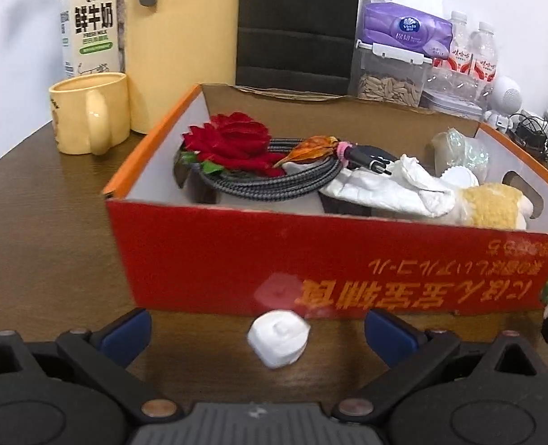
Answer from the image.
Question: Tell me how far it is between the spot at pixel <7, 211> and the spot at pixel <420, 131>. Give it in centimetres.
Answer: Roughly 42.6 centimetres

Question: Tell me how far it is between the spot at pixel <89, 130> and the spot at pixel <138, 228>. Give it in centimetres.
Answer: Roughly 21.1 centimetres

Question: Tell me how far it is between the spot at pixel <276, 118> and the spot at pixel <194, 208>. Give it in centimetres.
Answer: Roughly 23.2 centimetres

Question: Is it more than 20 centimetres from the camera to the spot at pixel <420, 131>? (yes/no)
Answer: Yes

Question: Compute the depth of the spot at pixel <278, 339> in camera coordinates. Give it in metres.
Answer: Roughly 0.154 metres

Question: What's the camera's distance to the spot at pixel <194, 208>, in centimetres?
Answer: Roughly 12.9 centimetres

